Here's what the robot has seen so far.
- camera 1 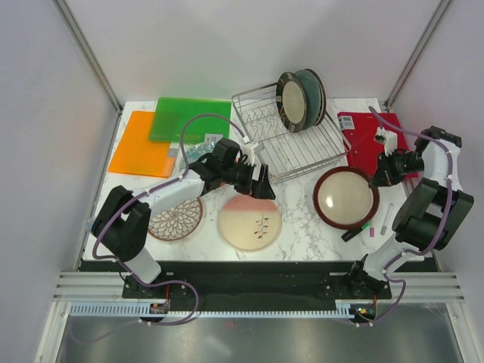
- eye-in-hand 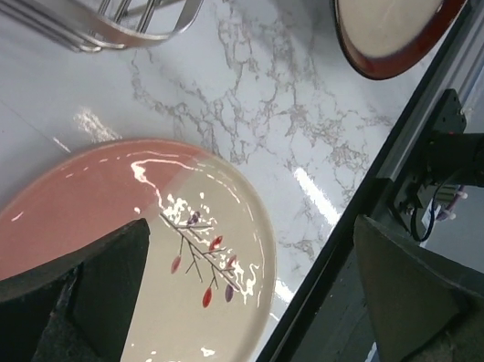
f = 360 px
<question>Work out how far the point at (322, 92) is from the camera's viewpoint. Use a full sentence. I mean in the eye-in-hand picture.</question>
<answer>In camera coordinates, the point at (322, 92) has a depth of 0.331 metres.</answer>
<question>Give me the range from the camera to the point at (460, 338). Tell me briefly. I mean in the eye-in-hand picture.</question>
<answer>The depth at the point at (460, 338) is 0.070 metres.</answer>
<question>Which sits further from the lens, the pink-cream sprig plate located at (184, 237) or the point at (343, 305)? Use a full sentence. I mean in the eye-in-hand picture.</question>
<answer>Of the point at (343, 305) and the pink-cream sprig plate located at (184, 237), the camera is farther from the point at (343, 305).</answer>
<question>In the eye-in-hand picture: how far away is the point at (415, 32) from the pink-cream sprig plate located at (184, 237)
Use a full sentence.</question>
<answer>The pink-cream sprig plate located at (184, 237) and the point at (415, 32) sit about 0.270 metres from each other.</answer>
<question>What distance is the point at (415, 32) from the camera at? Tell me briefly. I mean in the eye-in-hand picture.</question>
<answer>The depth at the point at (415, 32) is 0.316 metres.</answer>
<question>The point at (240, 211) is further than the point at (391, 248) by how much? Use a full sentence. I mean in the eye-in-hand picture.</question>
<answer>The depth gap between the point at (391, 248) and the farther point at (240, 211) is 0.169 metres.</answer>
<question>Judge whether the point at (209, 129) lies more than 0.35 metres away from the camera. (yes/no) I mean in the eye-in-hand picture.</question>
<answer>no</answer>
